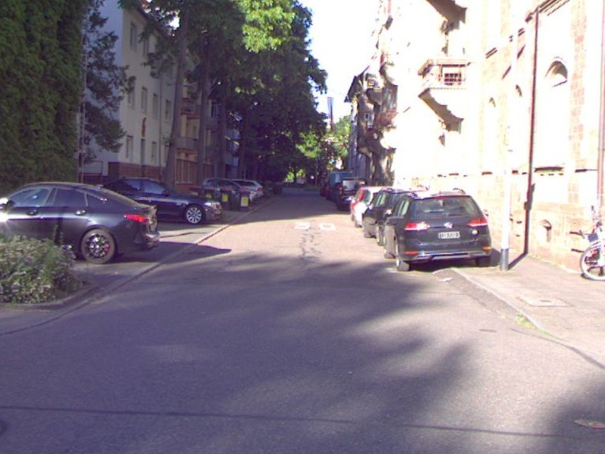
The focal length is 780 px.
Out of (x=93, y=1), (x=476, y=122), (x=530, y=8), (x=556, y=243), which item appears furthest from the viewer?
(x=93, y=1)

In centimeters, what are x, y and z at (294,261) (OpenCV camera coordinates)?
(-18, 59, 1430)

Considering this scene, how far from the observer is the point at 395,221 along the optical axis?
1472 cm

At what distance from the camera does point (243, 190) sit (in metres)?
46.3

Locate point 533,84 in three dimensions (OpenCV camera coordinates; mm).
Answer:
(5033, -3008, 17582)

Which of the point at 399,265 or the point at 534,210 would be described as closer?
the point at 399,265

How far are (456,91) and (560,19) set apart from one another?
32.7ft

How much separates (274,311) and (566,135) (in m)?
8.83

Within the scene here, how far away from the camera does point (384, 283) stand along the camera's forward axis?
465 inches

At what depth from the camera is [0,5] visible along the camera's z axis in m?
22.4

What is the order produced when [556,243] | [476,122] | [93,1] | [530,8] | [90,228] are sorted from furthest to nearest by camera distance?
[93,1] > [476,122] > [530,8] > [556,243] > [90,228]

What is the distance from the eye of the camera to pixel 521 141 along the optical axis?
18.5 metres

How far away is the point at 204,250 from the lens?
15597mm

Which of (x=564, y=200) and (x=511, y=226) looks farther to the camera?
(x=511, y=226)

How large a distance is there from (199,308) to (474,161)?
17.1m

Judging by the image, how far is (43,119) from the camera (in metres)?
26.8

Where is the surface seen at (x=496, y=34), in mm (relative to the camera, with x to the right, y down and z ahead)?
(5351, -5163, 22151)

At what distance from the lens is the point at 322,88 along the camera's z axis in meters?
69.8

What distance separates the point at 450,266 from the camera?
46.6ft

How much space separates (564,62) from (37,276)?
1088 cm

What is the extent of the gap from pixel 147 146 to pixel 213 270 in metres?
37.9

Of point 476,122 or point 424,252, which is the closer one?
point 424,252

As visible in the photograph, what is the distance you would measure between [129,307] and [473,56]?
61.8ft
